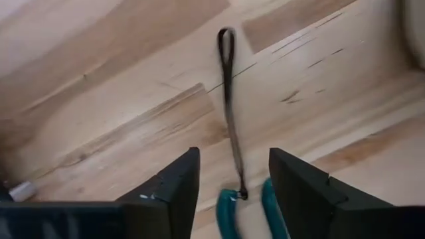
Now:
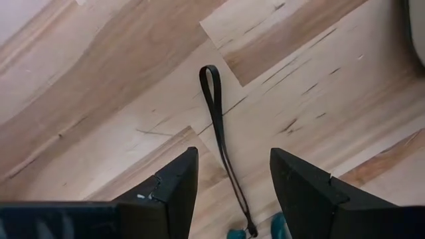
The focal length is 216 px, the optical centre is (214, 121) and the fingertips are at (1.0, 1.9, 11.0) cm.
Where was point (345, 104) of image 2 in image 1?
[343, 84]
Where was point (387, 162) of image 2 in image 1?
[376, 146]
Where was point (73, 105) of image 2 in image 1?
[102, 48]
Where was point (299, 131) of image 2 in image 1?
[298, 103]
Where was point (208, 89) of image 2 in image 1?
[222, 52]
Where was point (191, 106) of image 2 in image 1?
[205, 65]
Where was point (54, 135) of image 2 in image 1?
[79, 74]
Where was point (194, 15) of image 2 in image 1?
out of view
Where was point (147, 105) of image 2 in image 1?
[167, 59]
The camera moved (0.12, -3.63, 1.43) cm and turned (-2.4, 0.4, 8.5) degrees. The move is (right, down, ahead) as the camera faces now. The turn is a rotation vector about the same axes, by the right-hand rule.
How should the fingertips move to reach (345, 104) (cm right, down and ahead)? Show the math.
Match in image 1: (343, 84)
Lens distortion: small
With the camera's turn undone = (343, 84) rotated by (2.4, -0.4, -8.5) degrees = (335, 56)
Disparity in y = 56 - 104 = -48 px
Pixels from centre = 56 - 121 = -65 px
Depth = (focal length × move down - pixels from centre × move ahead) / disparity = (216 × (-3.63) - (-65) × 1.43) / (-48) = (-784.08 - (-92.95)) / (-48) = -691.13 / (-48) = 14.4 cm
Right of the camera ≈ 8.9 cm
Down from the camera ≈ -1.1 cm
Offset = (right, down, depth) - fingertips = (8.9, -1.1, 14.4) - (1.0, 1.9, 11.0) = (7.9, -3.0, 3.4) cm
Between the fingers? no
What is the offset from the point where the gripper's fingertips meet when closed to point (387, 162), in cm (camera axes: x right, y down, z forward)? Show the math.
Match in image 1: (376, 146)
Lens distortion: small
With the camera's turn undone = (376, 146) rotated by (2.4, -0.4, -8.5) degrees = (375, 113)
Disparity in y = 113 - 162 = -49 px
Pixels from centre = 113 - 121 = -8 px
Depth = (focal length × move down - pixels from centre × move ahead) / disparity = (216 × (-3.63) - (-8) × 1.43) / (-49) = (-784.08 - (-11.44)) / (-49) = -772.64 / (-49) = 15.8 cm
Right of the camera ≈ 12.9 cm
Down from the camera ≈ 3.1 cm
Offset = (right, down, depth) - fingertips = (12.9, 3.1, 15.8) - (1.0, 1.9, 11.0) = (11.9, 1.2, 4.8) cm
Between the fingers? no
